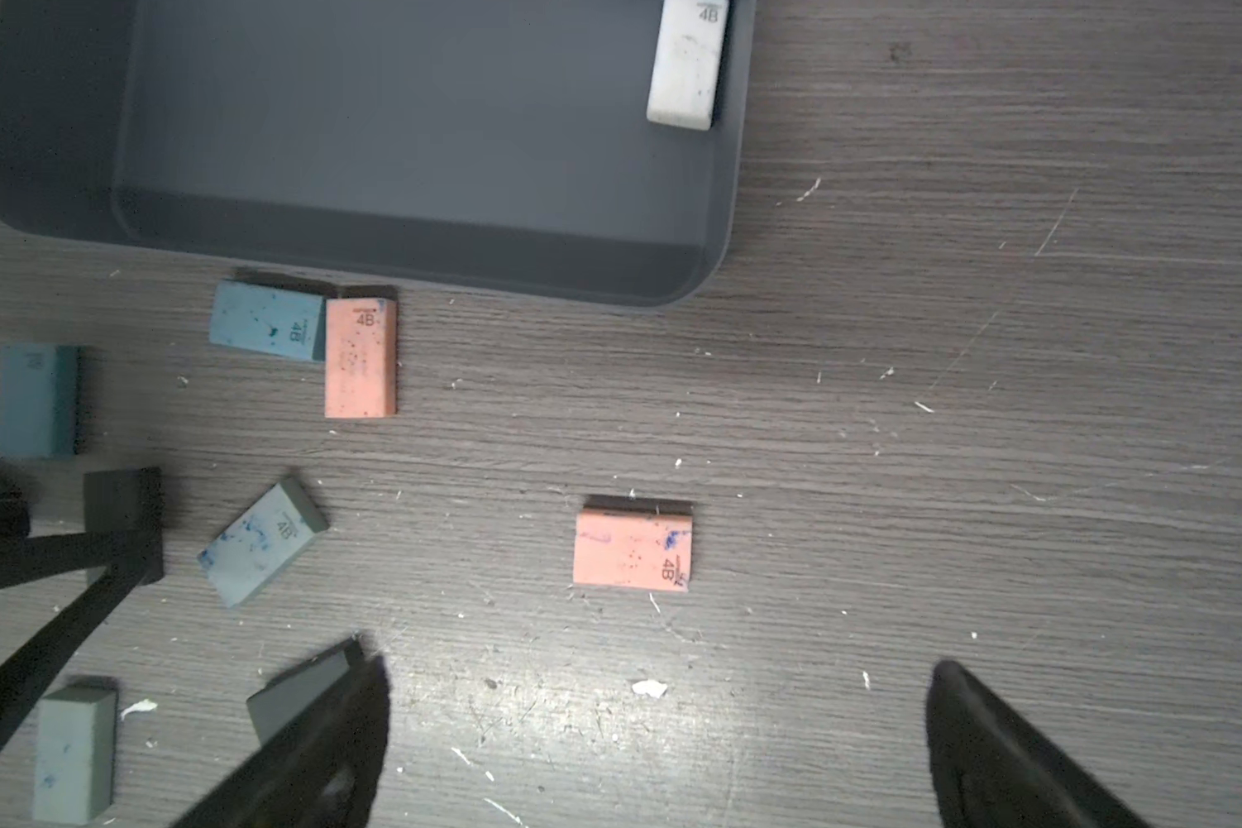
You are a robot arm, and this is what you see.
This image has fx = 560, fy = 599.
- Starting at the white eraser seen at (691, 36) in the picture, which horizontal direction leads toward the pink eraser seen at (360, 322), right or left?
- Left
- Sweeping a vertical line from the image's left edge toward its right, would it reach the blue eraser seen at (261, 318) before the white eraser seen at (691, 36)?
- Yes
